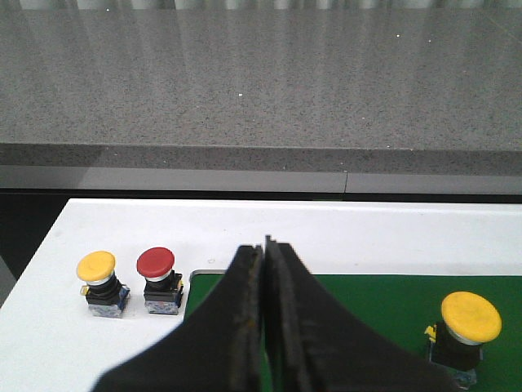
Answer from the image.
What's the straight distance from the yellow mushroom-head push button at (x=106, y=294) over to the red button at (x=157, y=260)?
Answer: About 6.8cm
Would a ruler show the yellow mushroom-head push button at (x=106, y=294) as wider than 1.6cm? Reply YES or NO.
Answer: YES
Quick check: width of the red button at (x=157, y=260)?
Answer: About 3.7cm
